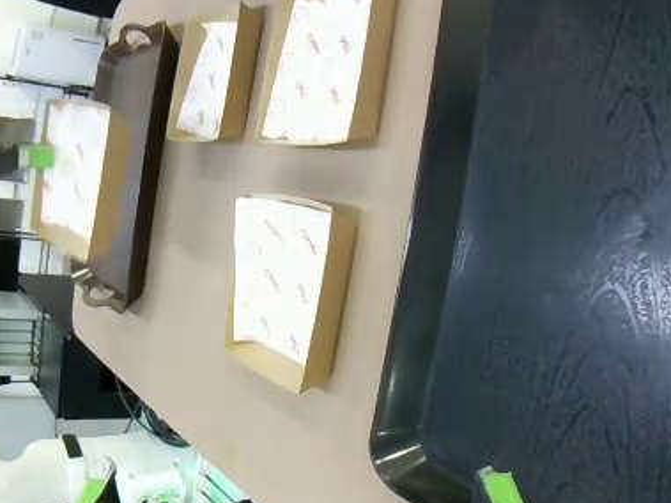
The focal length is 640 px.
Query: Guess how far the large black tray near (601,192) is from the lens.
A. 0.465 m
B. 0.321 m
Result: B
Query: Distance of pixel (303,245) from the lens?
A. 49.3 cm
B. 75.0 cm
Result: A
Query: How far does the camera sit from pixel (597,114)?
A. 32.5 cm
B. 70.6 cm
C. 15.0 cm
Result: A
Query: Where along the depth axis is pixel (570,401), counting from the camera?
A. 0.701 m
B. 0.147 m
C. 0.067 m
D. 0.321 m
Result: D
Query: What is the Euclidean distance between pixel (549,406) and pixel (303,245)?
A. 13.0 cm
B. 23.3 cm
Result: B
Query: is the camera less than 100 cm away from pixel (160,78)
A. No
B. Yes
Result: B
